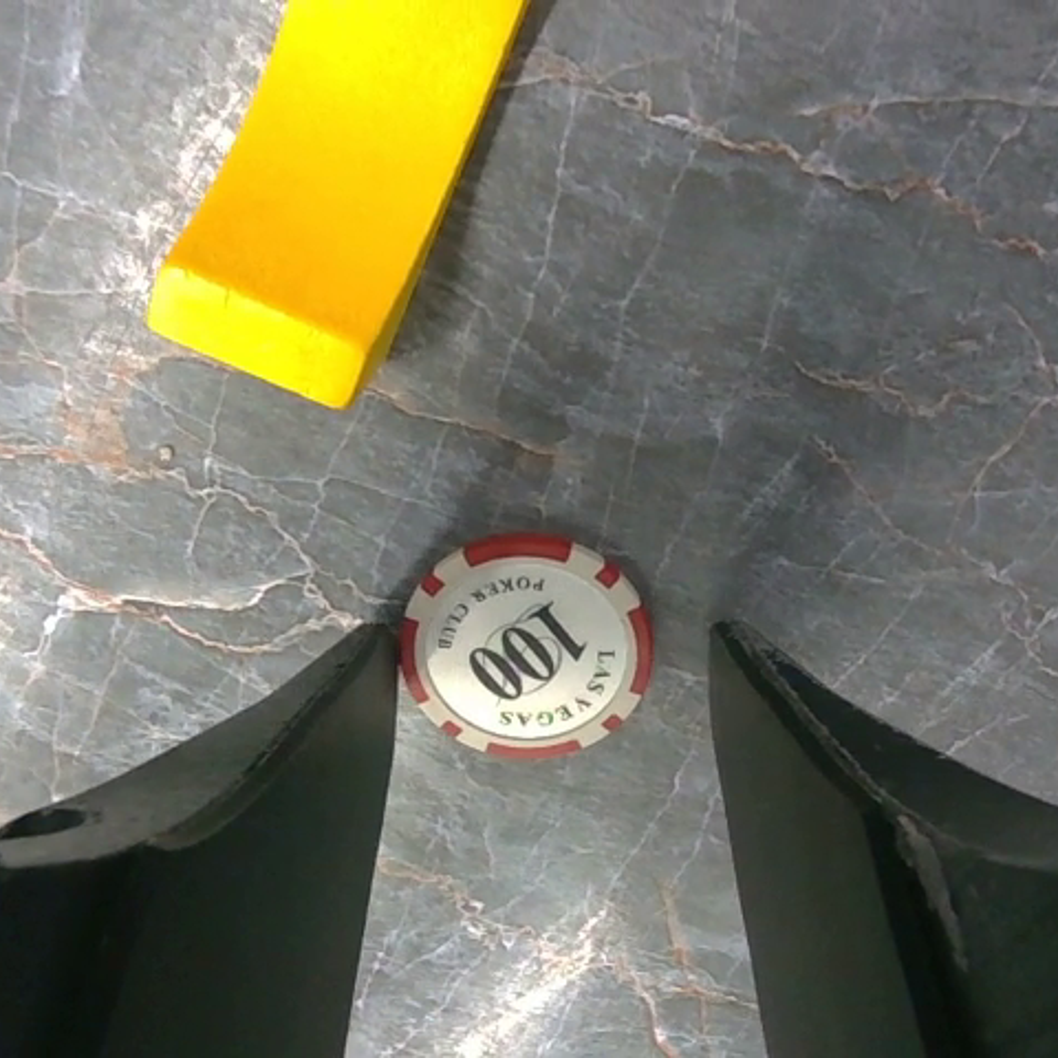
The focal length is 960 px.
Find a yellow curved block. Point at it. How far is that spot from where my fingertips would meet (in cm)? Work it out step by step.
Where the fingertips would meet: pixel (554, 642), depth ≈ 14.9 cm
Yellow curved block: pixel (303, 243), depth ≈ 11.0 cm
Forward = object depth − fingertip depth = 11.0 − 14.9 = -3.9 cm
Right of the fingertips ≈ -2.9 cm
Down from the fingertips ≈ -5.1 cm
Straight-line distance = √(forward² + right² + down²) = √((-3.9)² + (-2.9)² + (-5.1)²) = 7.0 cm
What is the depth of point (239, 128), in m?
0.122
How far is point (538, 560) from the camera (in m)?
0.142
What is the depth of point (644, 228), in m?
0.127
